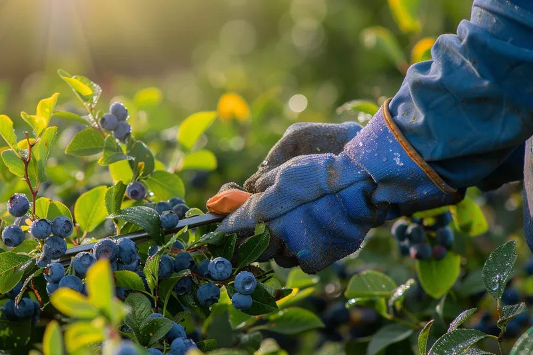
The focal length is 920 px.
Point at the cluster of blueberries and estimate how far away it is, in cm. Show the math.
Position in the image: (421, 234)
Endpoints: (394, 237), (453, 236)
Apparent size = √((453 - 394)² + (237 - 236)²) = 59 px
Actual size ≈ 4.4 cm
Distance from the camera = focal length · actual size / apparent size = 920 · 4.4 / 59 = 68.6 cm
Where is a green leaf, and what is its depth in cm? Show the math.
Position in the image: (292, 321)
Endpoints: (255, 327), (321, 320)
Apparent size = √((321 - 255)² + (327 - 320)²) = 66 px
Actual size ≈ 4.8 cm
Distance from the camera = focal length · actual size / apparent size = 920 · 4.8 / 66 = 66.9 cm
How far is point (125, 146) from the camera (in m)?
0.619
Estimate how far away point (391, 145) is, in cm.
59.1
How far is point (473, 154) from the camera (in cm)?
58.1
